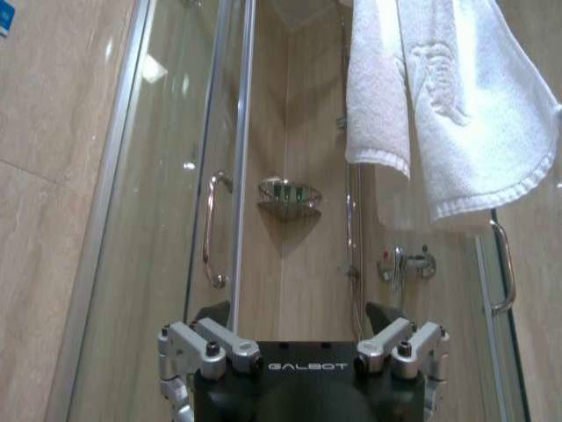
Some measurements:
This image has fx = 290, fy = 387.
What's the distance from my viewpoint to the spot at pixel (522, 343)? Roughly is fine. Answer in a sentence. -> Along the camera's viewing axis, the spot at pixel (522, 343) is 0.82 metres out.
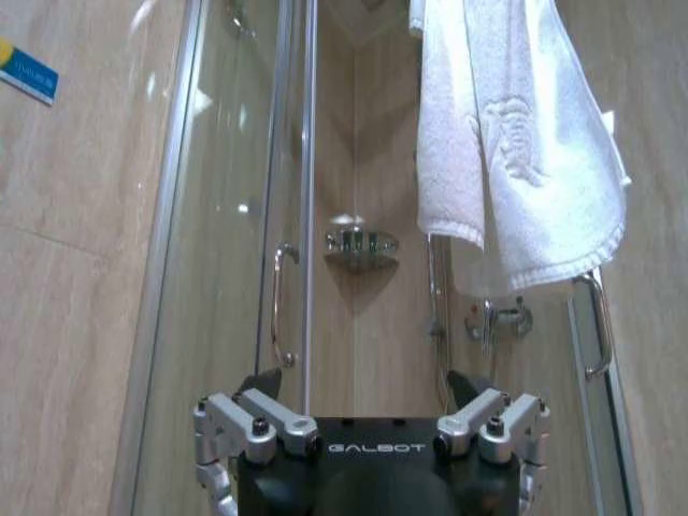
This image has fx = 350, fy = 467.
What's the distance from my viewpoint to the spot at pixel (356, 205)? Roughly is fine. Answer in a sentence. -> Along the camera's viewing axis, the spot at pixel (356, 205) is 1.50 metres out.
